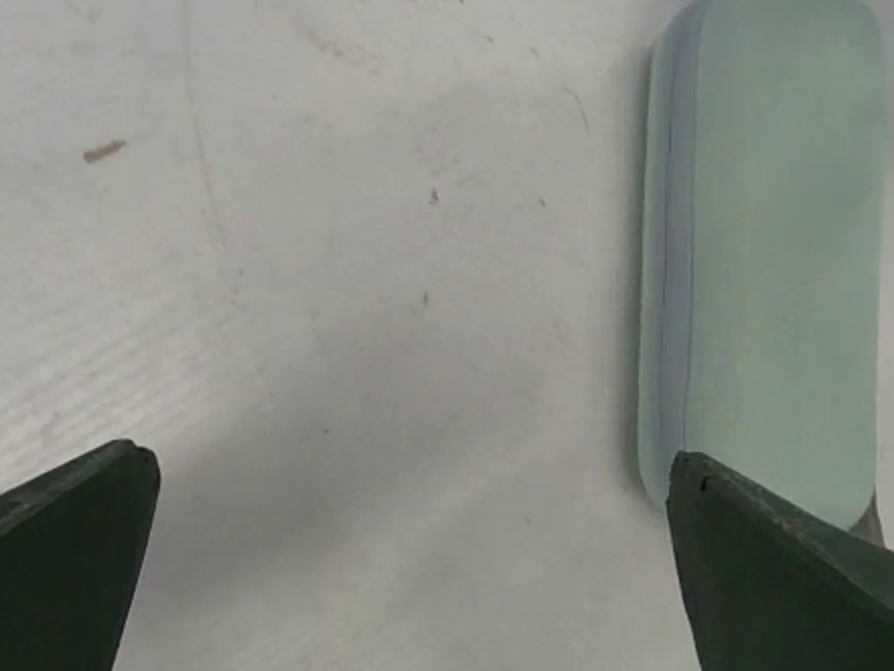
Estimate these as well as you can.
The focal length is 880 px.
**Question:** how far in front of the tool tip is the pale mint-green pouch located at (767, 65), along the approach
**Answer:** approximately 178 mm

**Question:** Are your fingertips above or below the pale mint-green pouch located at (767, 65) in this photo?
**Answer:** below

